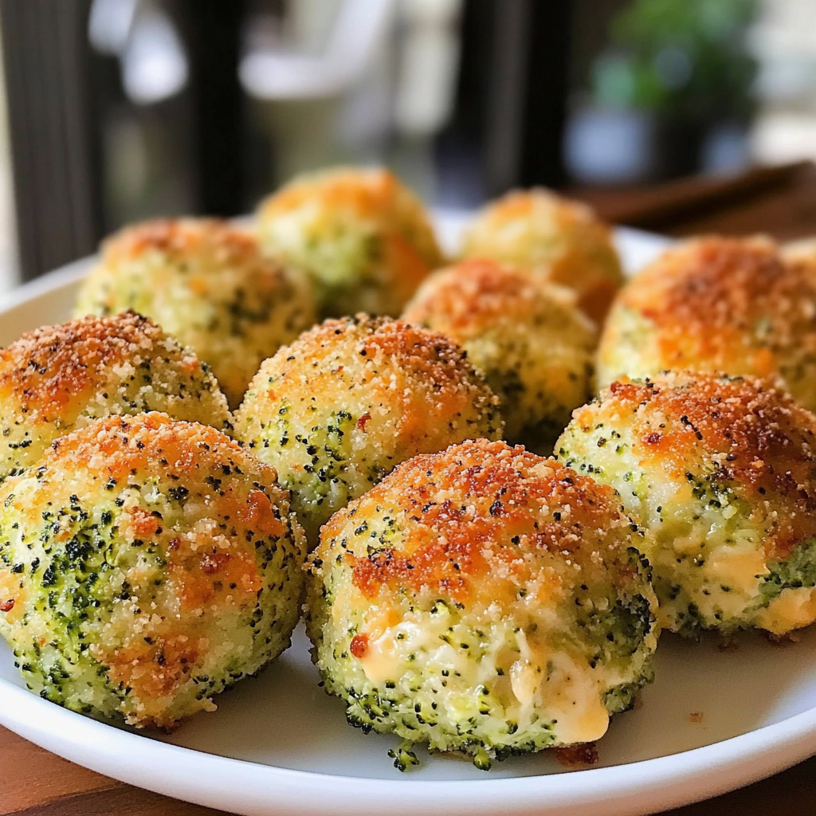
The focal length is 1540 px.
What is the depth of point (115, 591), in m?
0.216
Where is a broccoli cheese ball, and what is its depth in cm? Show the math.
Location: (483, 604)
Endpoints: (307, 586), (654, 621)
Size in pixels = √((654 − 307)² + (621 − 586)²) = 349 px
Actual size ≈ 4.9 cm
Depth = focal length × actual size ÷ size in pixels = 1540 × 4.9 ÷ 349 = 21.6 cm
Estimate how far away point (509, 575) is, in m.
0.213
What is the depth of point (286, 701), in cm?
23.2
